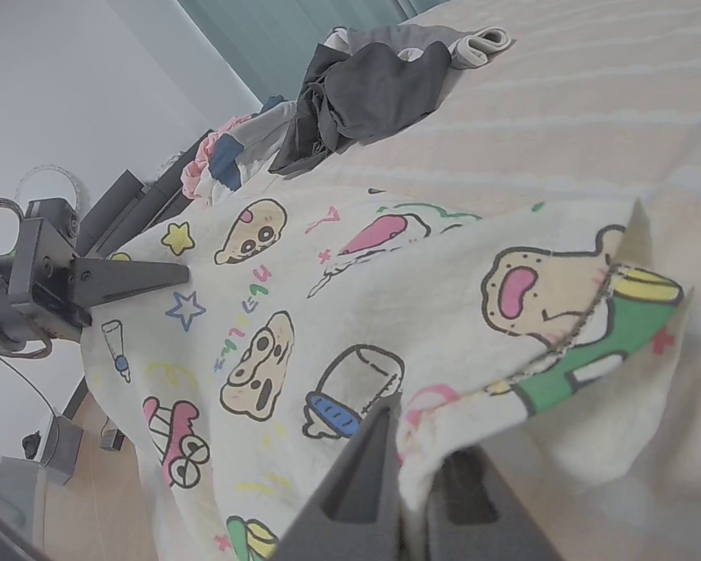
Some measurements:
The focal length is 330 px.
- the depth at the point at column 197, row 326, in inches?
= 7.1
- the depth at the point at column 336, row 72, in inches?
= 15.9
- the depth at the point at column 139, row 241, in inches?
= 7.8
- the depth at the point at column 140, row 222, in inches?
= 82.6
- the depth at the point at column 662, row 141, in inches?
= 5.4
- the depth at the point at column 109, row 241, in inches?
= 78.9
